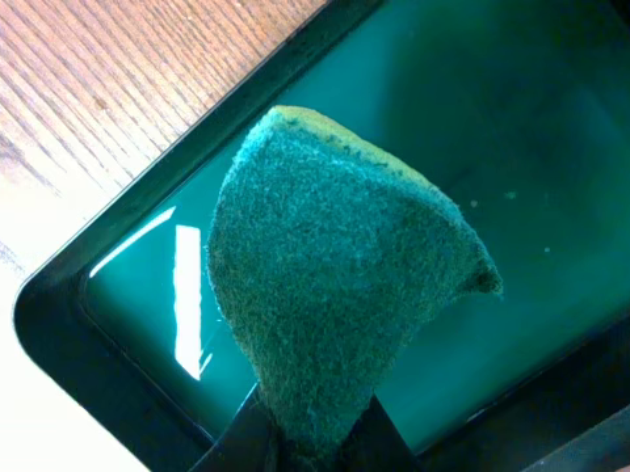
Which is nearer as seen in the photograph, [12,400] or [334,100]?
[334,100]

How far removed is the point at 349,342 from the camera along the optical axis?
0.225ft

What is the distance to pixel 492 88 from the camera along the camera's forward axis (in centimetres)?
17.9

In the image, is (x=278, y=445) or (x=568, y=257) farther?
(x=568, y=257)

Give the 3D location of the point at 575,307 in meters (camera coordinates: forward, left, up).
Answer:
(0.201, -0.123, -0.034)

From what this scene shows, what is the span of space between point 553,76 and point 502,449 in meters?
0.169

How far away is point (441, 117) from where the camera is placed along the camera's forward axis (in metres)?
0.183

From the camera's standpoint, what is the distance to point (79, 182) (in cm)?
19.5

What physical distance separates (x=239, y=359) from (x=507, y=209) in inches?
5.74

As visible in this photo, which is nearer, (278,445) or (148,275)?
(278,445)

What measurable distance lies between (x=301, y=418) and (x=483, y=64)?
0.165 m

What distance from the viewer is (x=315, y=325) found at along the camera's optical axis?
0.069 meters

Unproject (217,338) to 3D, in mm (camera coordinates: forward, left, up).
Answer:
(210, 48, -51)

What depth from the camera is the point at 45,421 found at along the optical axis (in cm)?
22.5

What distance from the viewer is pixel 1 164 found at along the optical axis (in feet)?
0.635

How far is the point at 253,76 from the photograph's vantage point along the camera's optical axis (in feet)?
0.543

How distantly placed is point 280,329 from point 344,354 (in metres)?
0.011

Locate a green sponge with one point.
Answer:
(335, 264)
